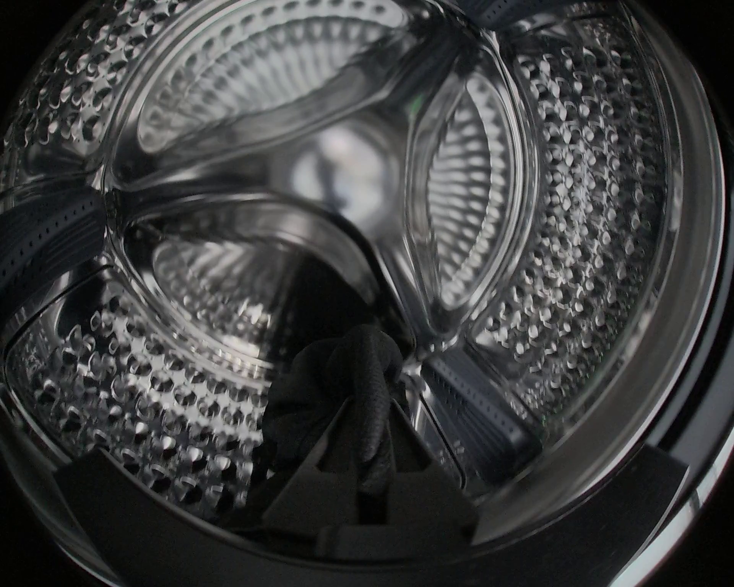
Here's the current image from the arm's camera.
Which lies at the greater depth: pixel (280, 147) or pixel (473, 351)? Use a full sentence.

Depth comparison of pixel (280, 147) and pixel (473, 351): the farther is pixel (473, 351).

Which lies at the greater depth: pixel (477, 430) or pixel (491, 222)? Use a full sentence.

Depth comparison of pixel (477, 430) and pixel (491, 222): the farther is pixel (491, 222).

Which lies at the greater depth: pixel (470, 274) or pixel (456, 420)? Use a full sentence.

Depth comparison of pixel (470, 274) and pixel (456, 420): the farther is pixel (470, 274).

Length of the straight line joining pixel (473, 351) and pixel (280, 147)? No need to be exact. Use a full sentence.

Between pixel (473, 351) and pixel (280, 147), the distance is 12 in.

Give the depth of pixel (528, 215) relative to the camera. No need to be exact. Use a full sentence.

The picture puts pixel (528, 215) at a depth of 8 in.

dist pixel (477, 430) to pixel (470, 274)? No need to be exact. Use a full sentence.

Measured point to point, pixel (477, 430) and pixel (470, 274) are 7 in apart.

